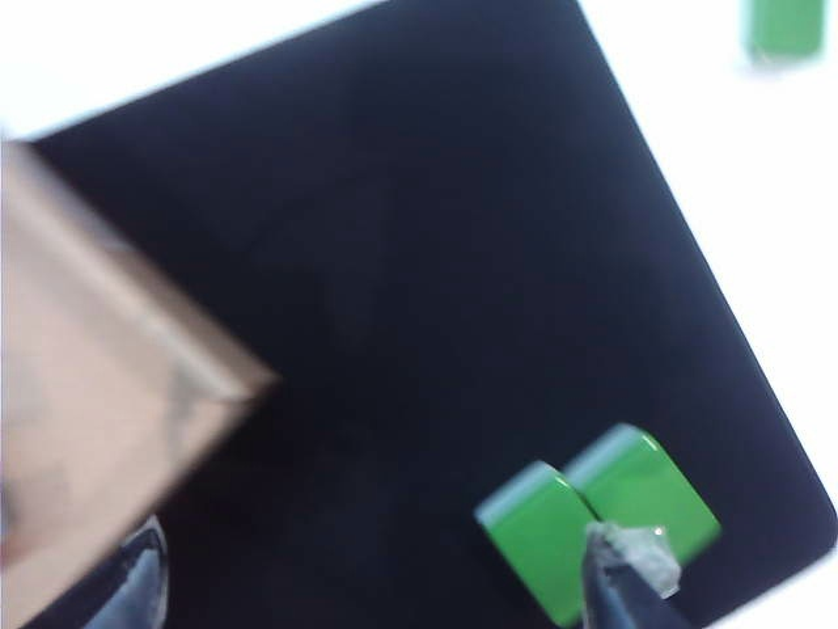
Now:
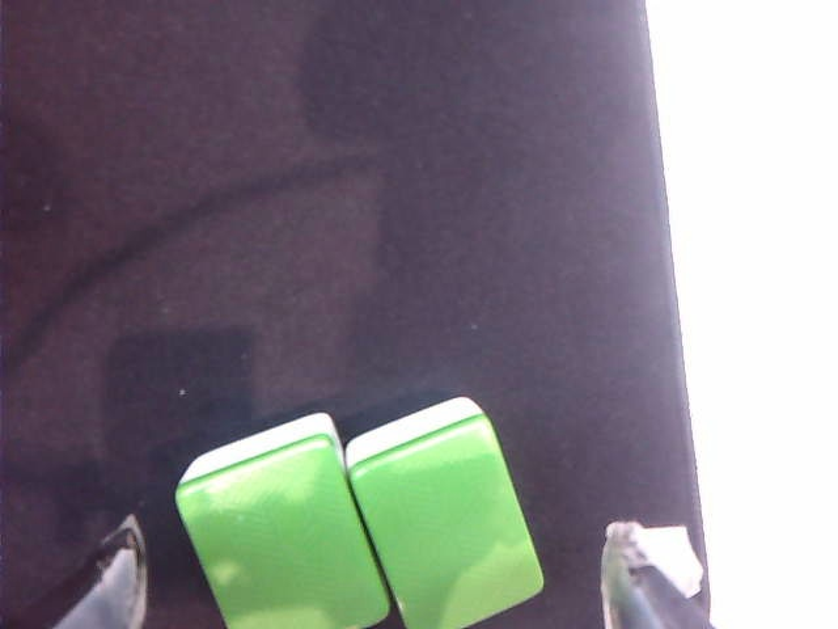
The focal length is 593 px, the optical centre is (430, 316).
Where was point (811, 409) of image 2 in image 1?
out of view
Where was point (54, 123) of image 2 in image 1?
[354, 347]
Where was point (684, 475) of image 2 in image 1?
[782, 435]
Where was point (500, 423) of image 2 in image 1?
[652, 438]
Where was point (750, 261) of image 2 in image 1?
[773, 285]
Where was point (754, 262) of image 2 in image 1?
[776, 285]
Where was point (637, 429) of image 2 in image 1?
[740, 415]
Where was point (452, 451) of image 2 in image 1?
[636, 461]
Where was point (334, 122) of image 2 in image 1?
[498, 293]
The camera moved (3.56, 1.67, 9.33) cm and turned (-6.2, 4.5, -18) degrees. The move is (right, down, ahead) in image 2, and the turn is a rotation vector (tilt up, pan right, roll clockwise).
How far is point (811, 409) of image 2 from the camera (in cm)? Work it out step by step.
Same point in image 1: out of view, so can't triangulate
Depth by eye ≈ 17.0 cm
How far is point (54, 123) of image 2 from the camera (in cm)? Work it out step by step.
Same point in image 1: (354, 347)
Lens distortion: small
Corrected for the turn = (354, 347) rotated by (6.2, -4.5, 18) degrees = (311, 251)
Disparity in x = 311 - 54 = 257 px
Pixels from centre = 311 - 430 = -119 px
Depth = (focal length · move right - pixels from centre · move ahead) / disparity = (593 · 3.56 - (-119) · 9.33) / 257 = (2111.08 - (-1110.27)) / 257 = 3221.35 / 257 = 12.5 cm
